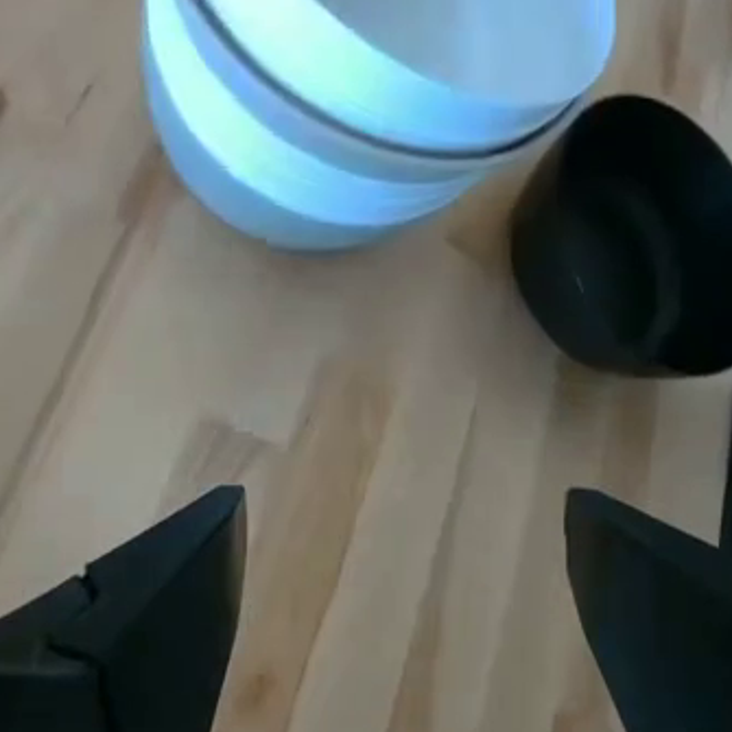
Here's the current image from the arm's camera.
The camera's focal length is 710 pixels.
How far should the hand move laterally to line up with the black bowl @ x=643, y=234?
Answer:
7.2 inches right, more or less.
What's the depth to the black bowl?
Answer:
Roughly 18.0 inches.
